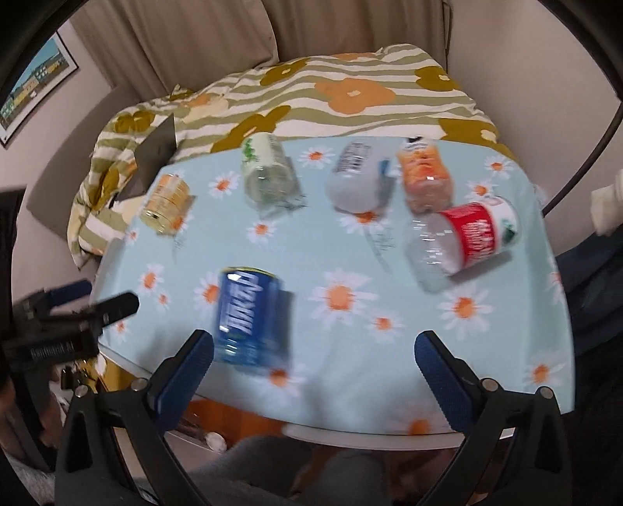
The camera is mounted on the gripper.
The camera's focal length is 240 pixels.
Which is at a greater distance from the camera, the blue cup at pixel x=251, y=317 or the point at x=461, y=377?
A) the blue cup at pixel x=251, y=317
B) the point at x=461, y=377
A
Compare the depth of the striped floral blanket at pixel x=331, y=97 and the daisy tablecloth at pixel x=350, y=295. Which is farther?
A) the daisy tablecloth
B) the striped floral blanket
B
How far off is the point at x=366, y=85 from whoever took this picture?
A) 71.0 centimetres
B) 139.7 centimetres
A
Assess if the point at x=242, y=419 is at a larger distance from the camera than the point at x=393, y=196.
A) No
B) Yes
B
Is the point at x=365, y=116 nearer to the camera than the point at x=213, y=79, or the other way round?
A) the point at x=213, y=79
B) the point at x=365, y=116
B
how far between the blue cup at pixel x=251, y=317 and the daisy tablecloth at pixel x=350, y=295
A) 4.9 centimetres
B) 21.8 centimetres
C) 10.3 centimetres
C
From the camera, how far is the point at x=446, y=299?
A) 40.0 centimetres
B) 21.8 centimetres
B
